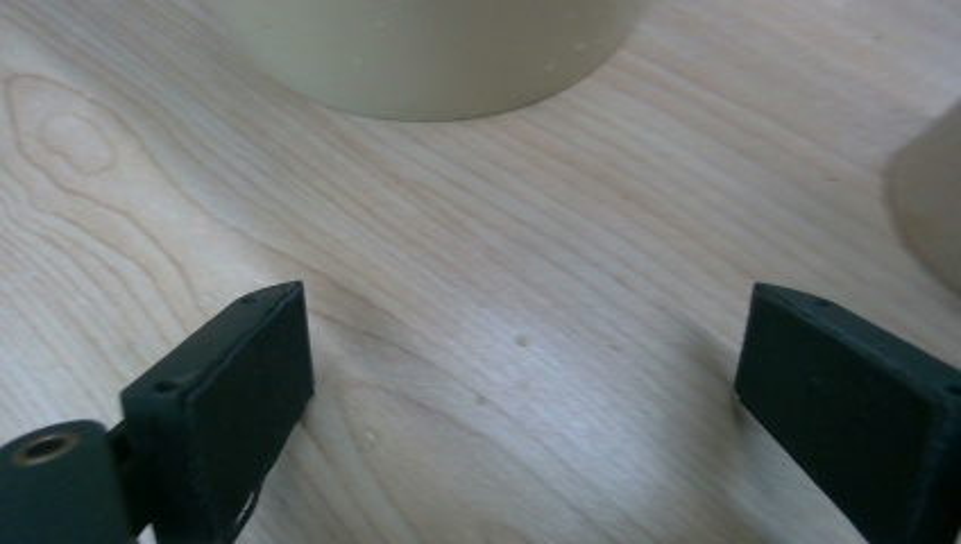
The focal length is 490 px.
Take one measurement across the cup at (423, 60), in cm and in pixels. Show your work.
True span ≈ 9.5 cm
Endpoints: (252, 60), (604, 60)
Span in the image = 604 - 252 = 352 px
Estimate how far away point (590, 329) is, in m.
0.108
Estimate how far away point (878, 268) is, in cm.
11.5
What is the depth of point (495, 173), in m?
0.124
